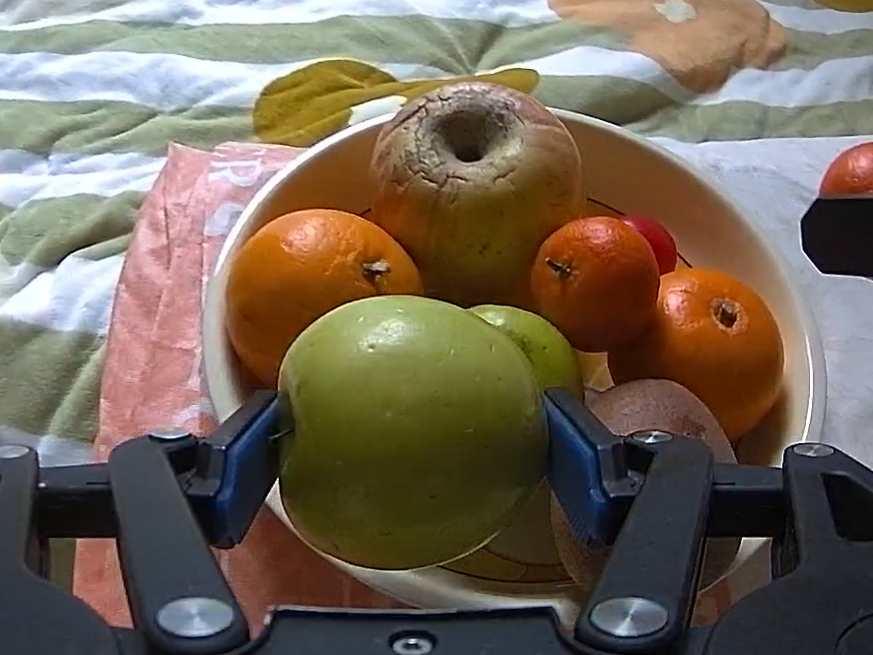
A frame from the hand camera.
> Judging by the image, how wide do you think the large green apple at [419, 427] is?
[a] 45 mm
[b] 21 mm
[a]
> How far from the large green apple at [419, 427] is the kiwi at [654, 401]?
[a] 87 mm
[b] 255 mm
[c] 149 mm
[a]
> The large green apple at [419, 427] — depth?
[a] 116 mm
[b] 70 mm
[a]
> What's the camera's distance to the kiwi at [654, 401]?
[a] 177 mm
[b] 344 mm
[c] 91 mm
[a]
